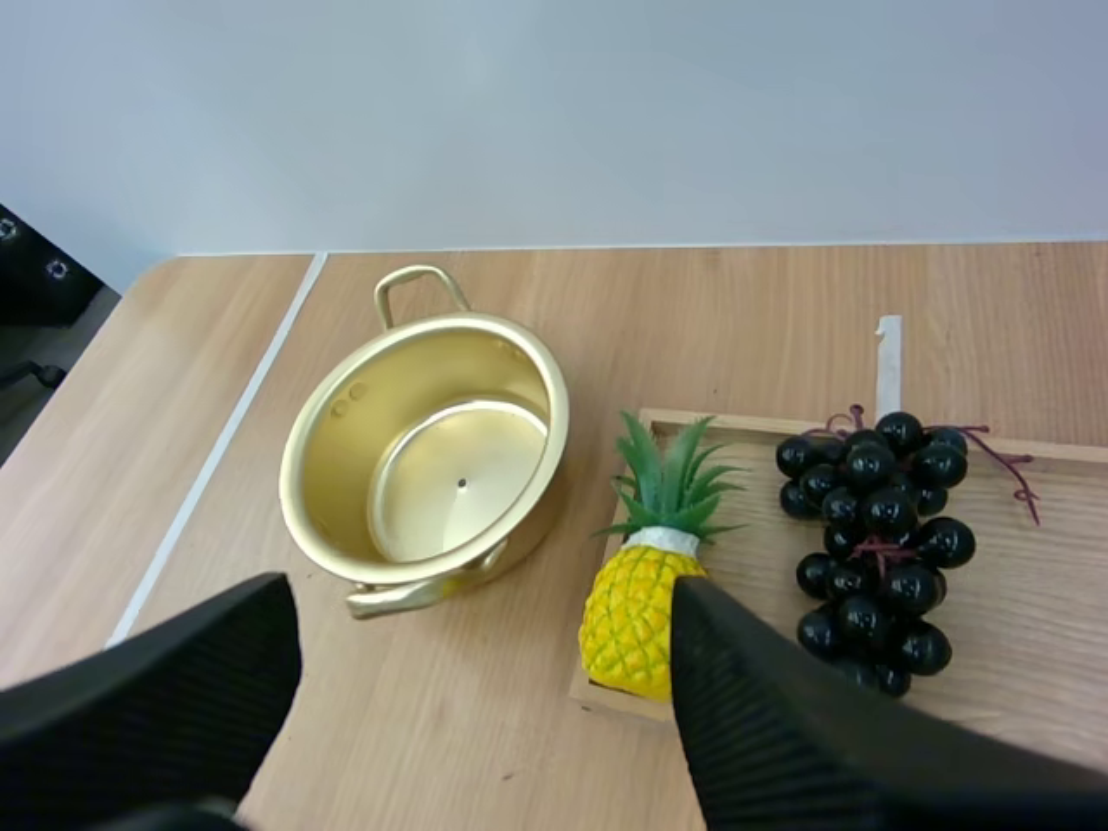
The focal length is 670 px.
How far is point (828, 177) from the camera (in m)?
0.392
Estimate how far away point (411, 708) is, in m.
0.353
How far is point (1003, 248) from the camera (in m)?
0.396
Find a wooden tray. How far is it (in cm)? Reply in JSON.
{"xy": [1022, 615], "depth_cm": 29.0}
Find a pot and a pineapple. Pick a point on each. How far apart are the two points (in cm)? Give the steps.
Pot: pixel (421, 466), depth ≈ 43.0 cm
Pineapple: pixel (670, 501), depth ≈ 31.3 cm
Difference in the image plane ≈ 14.1 cm
Depth difference = 43.0 − 31.3 = 11.7 cm
Straight-line distance = √(difference in the image plane² + depth difference²) = √(14.1² + 11.7²) = 18.3 cm
